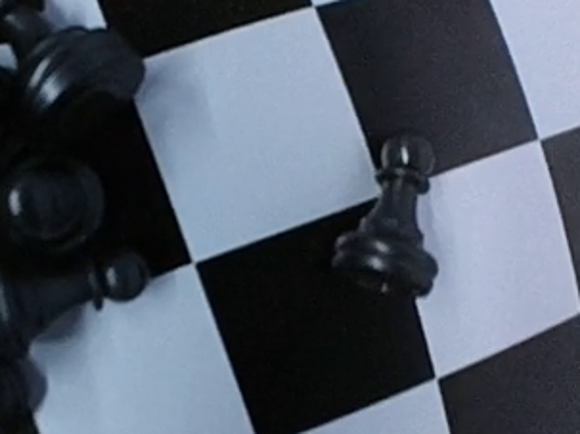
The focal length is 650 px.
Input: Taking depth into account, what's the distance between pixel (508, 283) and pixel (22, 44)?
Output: About 85 millimeters
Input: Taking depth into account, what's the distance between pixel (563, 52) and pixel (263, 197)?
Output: About 62 millimeters
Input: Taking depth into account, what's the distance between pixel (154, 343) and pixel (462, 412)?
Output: About 54 millimeters
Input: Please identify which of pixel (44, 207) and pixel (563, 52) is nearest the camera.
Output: Pixel (44, 207)
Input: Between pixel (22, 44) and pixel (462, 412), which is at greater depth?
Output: Pixel (462, 412)
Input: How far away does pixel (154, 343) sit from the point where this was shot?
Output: About 95 millimeters
